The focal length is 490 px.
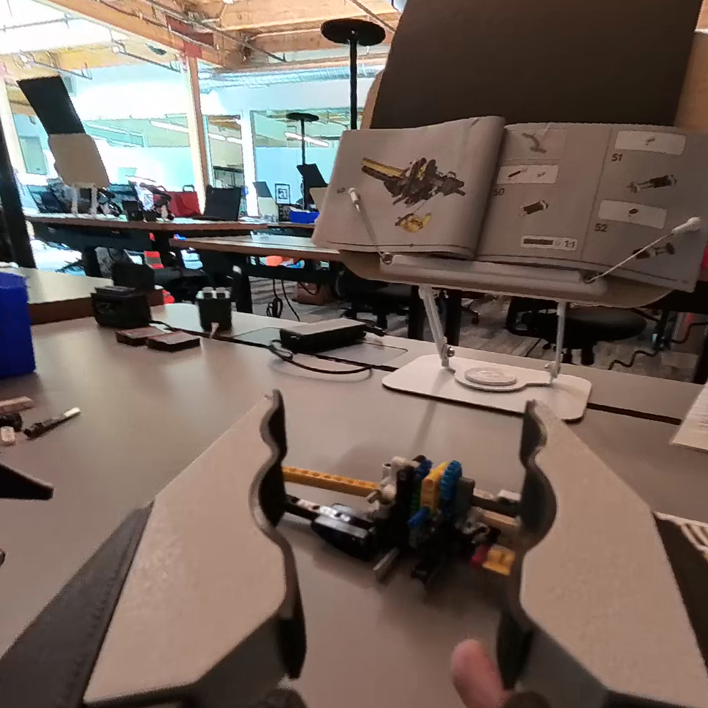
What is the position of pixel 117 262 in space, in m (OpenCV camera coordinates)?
(-0.357, -0.125, 0.840)

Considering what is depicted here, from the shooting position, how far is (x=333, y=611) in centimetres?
22.5

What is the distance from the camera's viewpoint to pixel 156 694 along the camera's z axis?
5.7 cm

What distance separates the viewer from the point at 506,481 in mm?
349

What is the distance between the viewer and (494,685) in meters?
0.14

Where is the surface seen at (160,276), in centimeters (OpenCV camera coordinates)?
(-113.3, -41.0, 323.2)

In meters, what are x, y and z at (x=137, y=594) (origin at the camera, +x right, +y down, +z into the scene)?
(-0.032, 0.037, 0.072)

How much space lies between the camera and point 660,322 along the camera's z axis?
3688mm

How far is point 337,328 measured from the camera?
2.461ft

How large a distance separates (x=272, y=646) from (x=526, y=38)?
579 mm

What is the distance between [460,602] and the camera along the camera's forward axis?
0.23 m

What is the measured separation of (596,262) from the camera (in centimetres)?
40.9

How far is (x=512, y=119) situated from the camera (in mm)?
482

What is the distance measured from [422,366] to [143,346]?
1.251ft

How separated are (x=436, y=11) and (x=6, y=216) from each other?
148.8 cm
